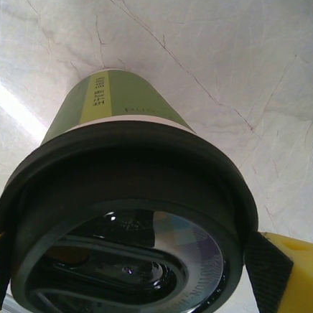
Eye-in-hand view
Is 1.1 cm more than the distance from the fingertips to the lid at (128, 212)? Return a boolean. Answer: False
